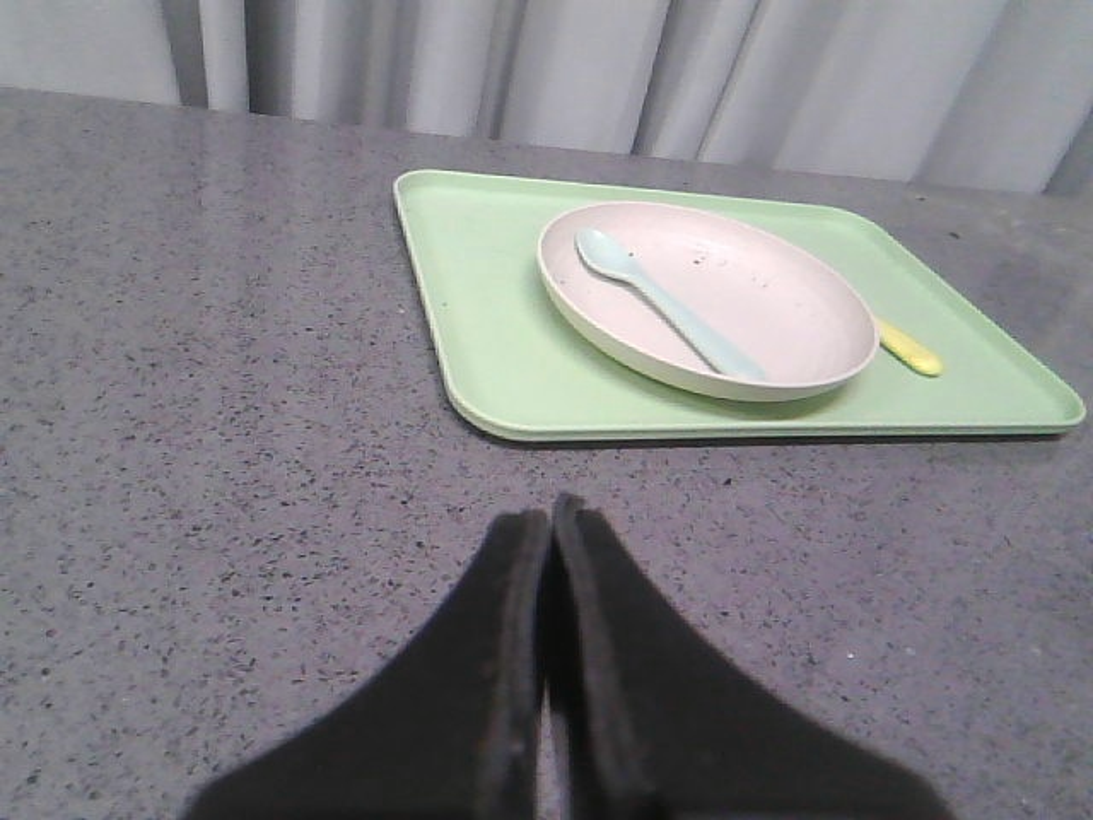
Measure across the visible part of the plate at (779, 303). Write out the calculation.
Physical size ≈ 19.2 cm
Edge pixels: (538, 247), (872, 358)
Apparent size = sqrt((872 - 538)^2 + (358 - 247)^2) = 352 px
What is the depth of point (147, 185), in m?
0.494
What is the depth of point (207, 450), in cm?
33.3
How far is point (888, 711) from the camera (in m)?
0.301
